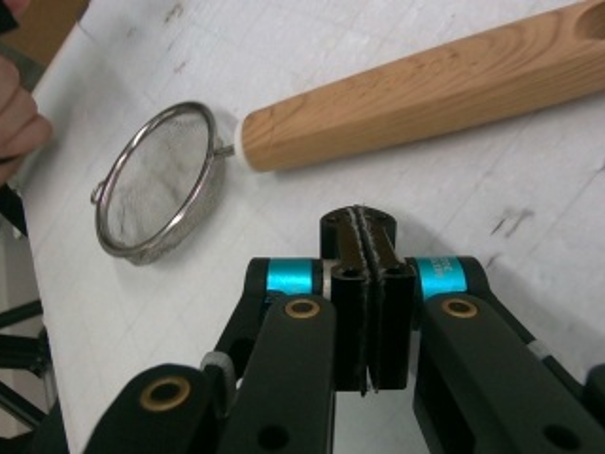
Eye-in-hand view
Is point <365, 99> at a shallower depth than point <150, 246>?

yes

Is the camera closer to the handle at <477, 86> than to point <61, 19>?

yes

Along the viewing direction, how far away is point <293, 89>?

approximately 15.5 centimetres

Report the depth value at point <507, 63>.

approximately 9.0 centimetres

